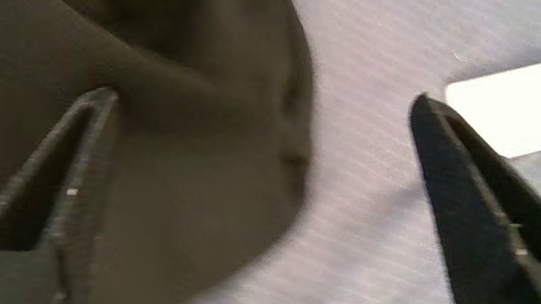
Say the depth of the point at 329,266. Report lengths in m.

0.268 metres.

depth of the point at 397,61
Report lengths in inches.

11.5 inches.

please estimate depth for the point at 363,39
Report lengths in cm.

28.6 centimetres.

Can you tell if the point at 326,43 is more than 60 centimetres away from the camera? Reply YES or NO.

NO.

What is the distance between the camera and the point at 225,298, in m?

0.250 metres.

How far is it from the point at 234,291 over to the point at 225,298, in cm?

0.5 centimetres.

